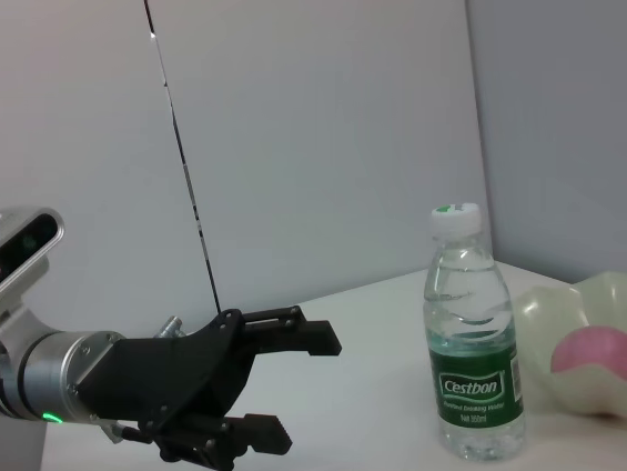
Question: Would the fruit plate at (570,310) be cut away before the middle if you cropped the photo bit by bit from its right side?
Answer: yes

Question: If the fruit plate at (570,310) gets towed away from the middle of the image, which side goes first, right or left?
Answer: right

